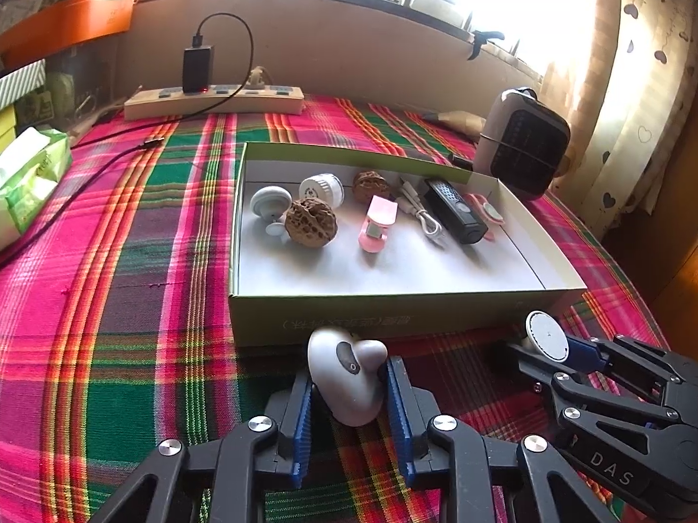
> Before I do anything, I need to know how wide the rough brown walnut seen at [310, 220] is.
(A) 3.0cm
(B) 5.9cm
(A) 3.0cm
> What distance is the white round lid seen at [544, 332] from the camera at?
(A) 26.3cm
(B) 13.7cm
(B) 13.7cm
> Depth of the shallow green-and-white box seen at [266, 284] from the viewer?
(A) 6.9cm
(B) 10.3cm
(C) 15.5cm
(C) 15.5cm
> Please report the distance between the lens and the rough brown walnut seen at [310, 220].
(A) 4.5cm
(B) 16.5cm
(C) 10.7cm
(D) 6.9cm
(B) 16.5cm
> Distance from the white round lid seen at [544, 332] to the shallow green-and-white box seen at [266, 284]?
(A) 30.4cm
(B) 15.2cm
(B) 15.2cm
